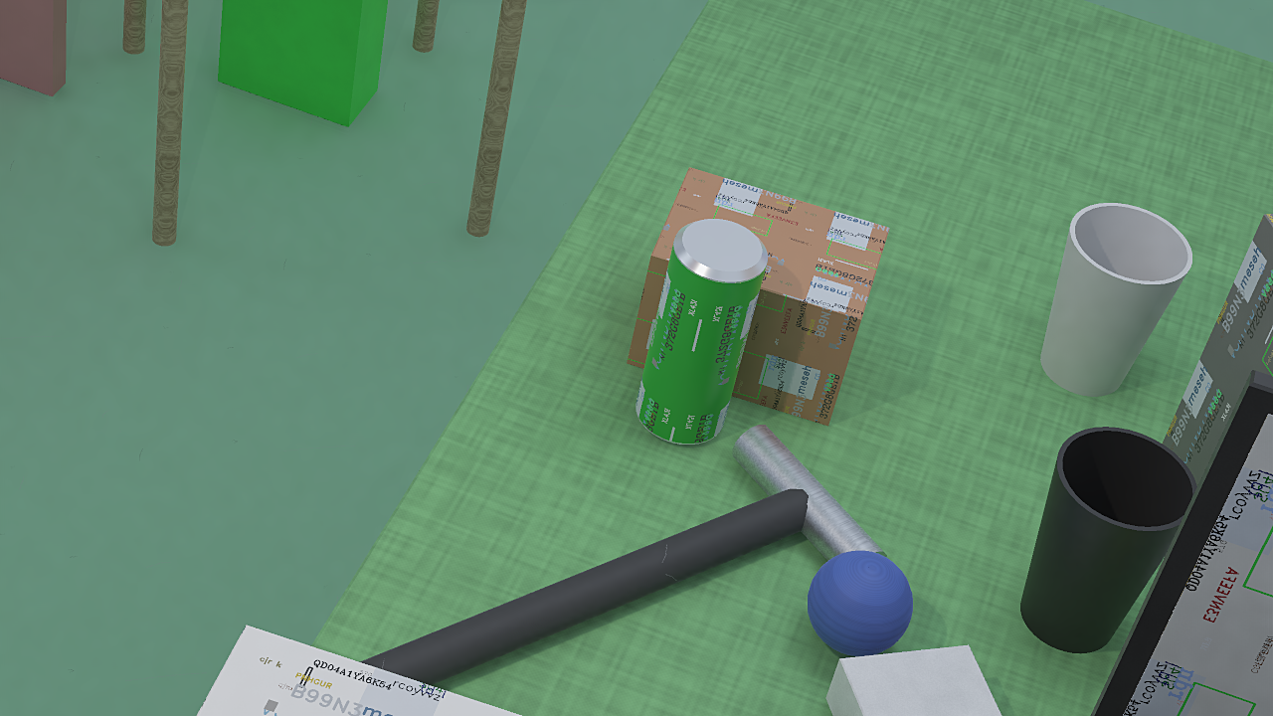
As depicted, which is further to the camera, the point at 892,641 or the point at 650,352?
the point at 650,352

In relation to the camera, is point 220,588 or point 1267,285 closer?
point 1267,285

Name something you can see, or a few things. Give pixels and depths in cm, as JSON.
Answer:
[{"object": "ball", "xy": [859, 603], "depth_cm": 125.2}]

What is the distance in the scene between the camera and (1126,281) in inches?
55.37

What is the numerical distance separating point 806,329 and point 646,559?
0.18 m

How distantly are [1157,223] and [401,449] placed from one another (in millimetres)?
1317

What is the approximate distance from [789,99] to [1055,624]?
0.50 metres

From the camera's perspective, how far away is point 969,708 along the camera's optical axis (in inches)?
48.47

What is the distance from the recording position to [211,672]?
2356 mm

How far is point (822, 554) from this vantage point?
133.1 cm

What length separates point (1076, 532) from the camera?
1256mm

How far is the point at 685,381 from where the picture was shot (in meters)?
1.35

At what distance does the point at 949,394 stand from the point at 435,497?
33.8 centimetres

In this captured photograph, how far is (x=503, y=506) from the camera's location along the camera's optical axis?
1.33m

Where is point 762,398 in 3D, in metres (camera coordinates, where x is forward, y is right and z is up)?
(1.421, 0.075, -0.024)

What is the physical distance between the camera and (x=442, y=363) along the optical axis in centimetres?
274.1

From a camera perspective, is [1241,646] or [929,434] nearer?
[1241,646]

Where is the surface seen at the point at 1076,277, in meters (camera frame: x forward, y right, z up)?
(1.429, 0.264, 0.048)
